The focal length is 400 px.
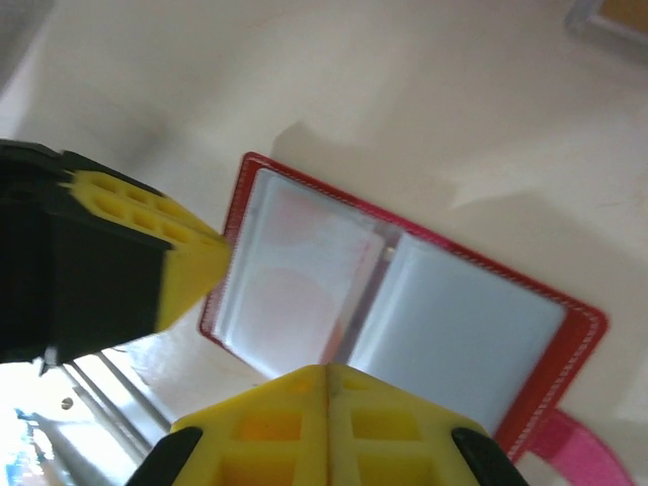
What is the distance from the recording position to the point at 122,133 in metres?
0.230

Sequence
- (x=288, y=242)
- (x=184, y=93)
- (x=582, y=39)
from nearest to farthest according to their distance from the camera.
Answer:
(x=582, y=39), (x=288, y=242), (x=184, y=93)

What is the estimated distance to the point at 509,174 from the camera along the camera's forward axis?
5.60 inches

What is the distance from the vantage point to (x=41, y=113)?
26.2 centimetres

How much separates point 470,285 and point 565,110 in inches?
2.64

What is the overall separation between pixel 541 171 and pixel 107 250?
0.146m

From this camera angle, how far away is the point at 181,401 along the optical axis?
244 millimetres

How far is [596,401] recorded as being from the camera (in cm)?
14.1

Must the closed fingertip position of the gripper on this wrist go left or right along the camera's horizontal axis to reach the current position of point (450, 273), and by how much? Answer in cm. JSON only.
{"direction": "right", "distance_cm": 4.7}

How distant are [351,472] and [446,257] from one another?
108 mm

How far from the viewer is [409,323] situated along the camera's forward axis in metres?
0.159

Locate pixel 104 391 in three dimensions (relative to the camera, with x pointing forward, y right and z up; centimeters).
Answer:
(28.1, -15.5, -10.6)

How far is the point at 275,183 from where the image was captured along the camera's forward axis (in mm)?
183

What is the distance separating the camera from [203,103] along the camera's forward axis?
200 millimetres

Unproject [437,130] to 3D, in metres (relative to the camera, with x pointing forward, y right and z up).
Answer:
(0.151, 0.044, 0.043)

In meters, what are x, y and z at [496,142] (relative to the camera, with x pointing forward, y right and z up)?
(0.143, 0.063, 0.036)

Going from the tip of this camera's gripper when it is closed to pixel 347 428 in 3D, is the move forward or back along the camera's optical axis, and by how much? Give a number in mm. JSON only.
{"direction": "back", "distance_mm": 30}

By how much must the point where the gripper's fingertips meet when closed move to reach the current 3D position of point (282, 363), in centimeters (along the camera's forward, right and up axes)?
(9.9, -2.0, -2.5)

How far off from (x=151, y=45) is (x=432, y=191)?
0.168 metres

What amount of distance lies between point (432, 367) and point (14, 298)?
0.146 m

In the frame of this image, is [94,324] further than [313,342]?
No

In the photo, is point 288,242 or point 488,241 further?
point 288,242

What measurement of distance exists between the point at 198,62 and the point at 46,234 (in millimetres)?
121

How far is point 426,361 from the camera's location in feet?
0.517

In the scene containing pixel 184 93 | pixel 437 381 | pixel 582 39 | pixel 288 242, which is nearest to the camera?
pixel 582 39

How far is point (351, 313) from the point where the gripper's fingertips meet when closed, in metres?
0.077

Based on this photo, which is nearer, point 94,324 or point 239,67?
point 94,324
